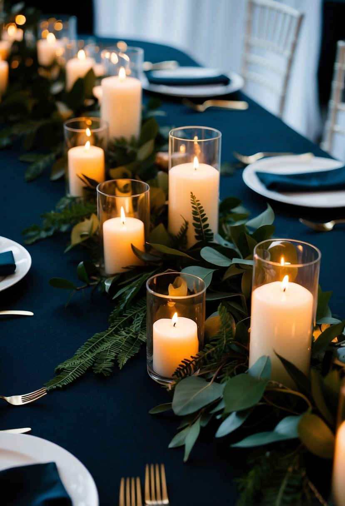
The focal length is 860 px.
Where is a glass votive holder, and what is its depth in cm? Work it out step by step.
Pixel: (284, 304)
Edges: (280, 382), (286, 239)
Span in the image = √((286 − 280)² + (382 − 239)²) = 143 px
Real span ≈ 20.3 cm
Distance from the camera = focal length × real span / span in the image = 860 × 20.3 / 143 = 122.1 cm
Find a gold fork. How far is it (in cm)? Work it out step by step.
Pixel: (266, 153)
Edges: (234, 156), (313, 154)
Span in the image = √((313 − 234)² + (156 − 154)²) = 79 px
Real span ≈ 17.1 cm
Distance from the camera = focal length × real span / span in the image = 860 × 17.1 / 79 = 186.2 cm
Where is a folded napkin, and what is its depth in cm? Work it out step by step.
Pixel: (187, 77)
Edges: (146, 76), (229, 79)
Span in the image = √((229 − 146)² + (79 − 76)²) = 83 px
Real span ≈ 22.2 cm
Distance from the camera = focal length × real span / span in the image = 860 × 22.2 / 83 = 230.0 cm
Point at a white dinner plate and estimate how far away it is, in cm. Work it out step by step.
Pixel: (196, 88)
Edges: (143, 88), (243, 85)
Span in the image = √((243 − 143)² + (88 − 85)²) = 100 px
Real span ≈ 25.7 cm
Distance from the camera = focal length × real span / span in the image = 860 × 25.7 / 100 = 221.0 cm
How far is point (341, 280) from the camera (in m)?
1.490
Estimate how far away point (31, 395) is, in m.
1.262
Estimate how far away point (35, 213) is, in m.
1.661
